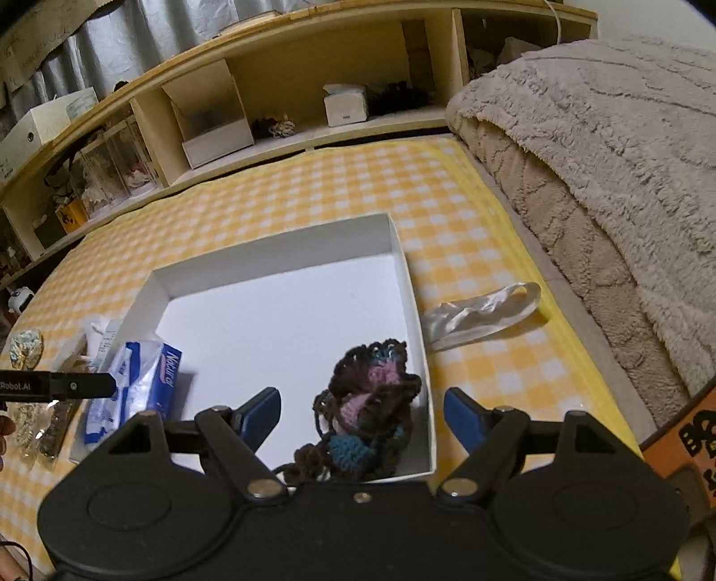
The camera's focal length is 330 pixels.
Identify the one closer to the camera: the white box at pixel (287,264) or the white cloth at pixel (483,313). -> the white cloth
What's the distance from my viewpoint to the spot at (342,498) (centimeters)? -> 5.4 cm
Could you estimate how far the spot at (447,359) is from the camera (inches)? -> 10.5 in
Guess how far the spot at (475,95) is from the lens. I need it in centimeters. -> 41.4 cm
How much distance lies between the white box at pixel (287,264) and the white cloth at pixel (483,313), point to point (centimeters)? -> 22.5 cm
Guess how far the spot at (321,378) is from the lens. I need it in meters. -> 0.273 m
